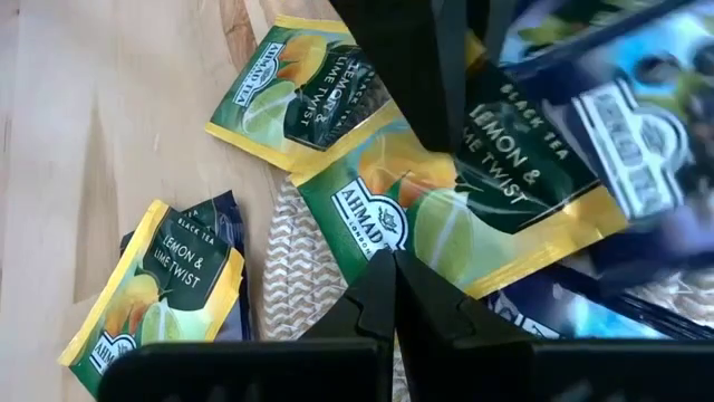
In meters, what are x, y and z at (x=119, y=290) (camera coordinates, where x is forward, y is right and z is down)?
(0.140, -0.095, 0.035)

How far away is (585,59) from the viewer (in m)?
0.10

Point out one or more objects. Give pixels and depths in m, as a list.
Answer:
- round woven mat [299, 259]: 0.115 m
- lemon sachet [446, 218]: 0.097 m

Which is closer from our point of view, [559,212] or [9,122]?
[559,212]

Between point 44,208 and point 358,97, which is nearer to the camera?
point 358,97

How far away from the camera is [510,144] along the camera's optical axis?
0.308 feet

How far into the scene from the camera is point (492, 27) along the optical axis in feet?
0.33

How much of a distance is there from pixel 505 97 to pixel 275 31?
10.2cm

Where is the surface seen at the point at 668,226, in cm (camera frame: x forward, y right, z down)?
(8.3, 7.1, 0.6)

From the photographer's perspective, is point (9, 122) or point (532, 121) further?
point (9, 122)

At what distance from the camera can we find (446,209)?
3.85 inches

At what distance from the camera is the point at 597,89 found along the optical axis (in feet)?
0.31

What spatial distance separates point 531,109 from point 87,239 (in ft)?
0.59

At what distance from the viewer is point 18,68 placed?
205 mm

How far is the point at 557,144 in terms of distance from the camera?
89mm

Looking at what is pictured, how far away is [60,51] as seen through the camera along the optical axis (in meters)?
0.20

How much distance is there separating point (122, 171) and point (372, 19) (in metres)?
0.13

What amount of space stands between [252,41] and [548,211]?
0.14m
